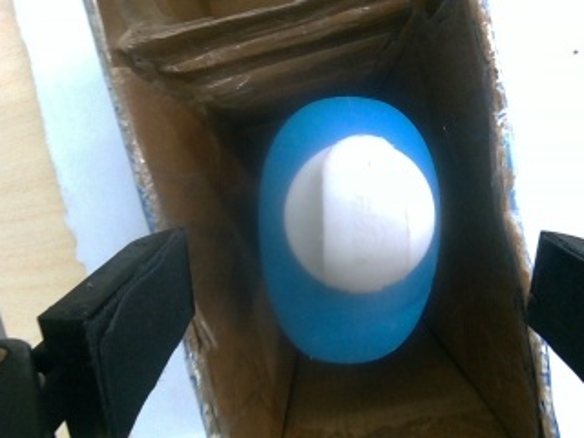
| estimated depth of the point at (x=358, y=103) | 0.113m |
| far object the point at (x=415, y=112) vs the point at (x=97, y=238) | The point at (x=97, y=238) |
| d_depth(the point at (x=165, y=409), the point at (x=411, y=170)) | 0.224m |
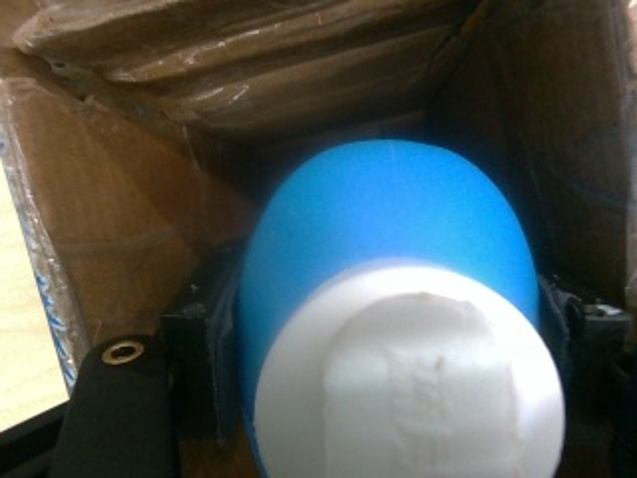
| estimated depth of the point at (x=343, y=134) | 0.221m |
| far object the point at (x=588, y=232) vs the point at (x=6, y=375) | The point at (x=6, y=375) |
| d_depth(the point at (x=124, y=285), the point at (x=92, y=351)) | 0.025m |
